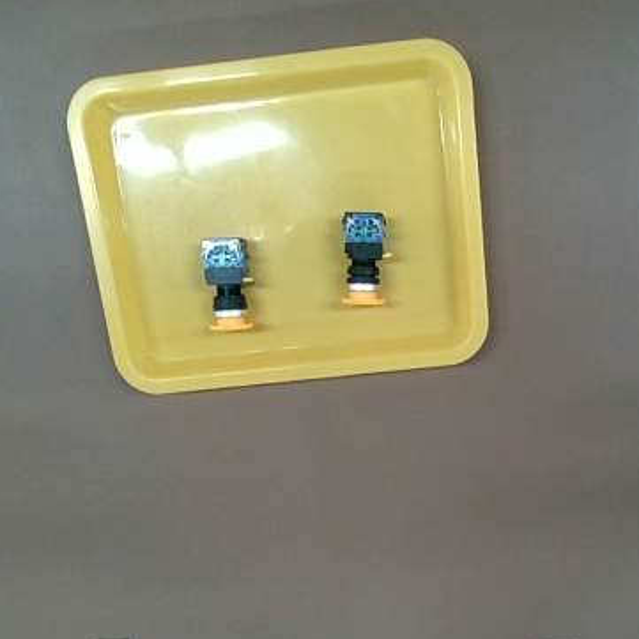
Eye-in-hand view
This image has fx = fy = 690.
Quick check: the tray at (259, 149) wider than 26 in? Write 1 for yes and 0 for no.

0

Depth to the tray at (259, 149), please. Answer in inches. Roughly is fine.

Approx. 23 in.

